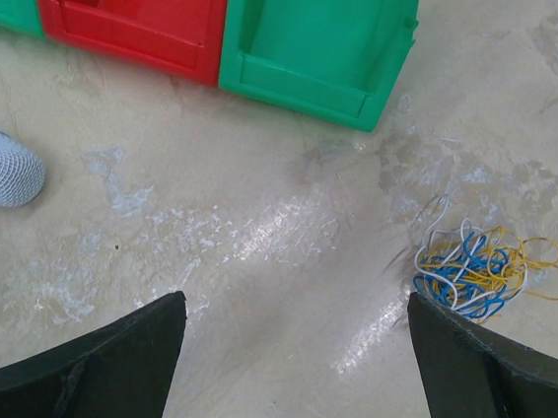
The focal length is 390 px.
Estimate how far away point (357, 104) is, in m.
0.279
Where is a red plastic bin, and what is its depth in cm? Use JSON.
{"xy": [174, 36], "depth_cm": 25.9}
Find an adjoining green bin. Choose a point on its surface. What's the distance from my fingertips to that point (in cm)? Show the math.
Where the fingertips would meet: at (295, 303), depth: about 14.8 cm
Adjoining green bin: at (322, 58), depth: about 32.2 cm
Forward = object depth - fingertip depth = 32.2 - 14.8 = 17.4 cm
Right of the fingertips: about 1.3 cm
Down from the fingertips: about -17.7 cm
Total distance = sqrt(forward^2 + right^2 + down^2) = sqrt(17.4^2 + 1.3^2 + (-17.7)^2) = 24.9 cm
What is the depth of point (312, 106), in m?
0.284
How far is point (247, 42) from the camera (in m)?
0.290
